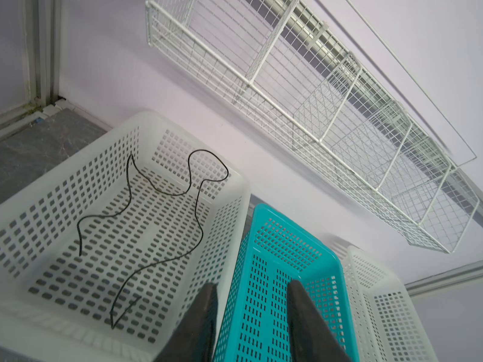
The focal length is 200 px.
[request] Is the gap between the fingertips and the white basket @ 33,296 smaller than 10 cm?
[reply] nope
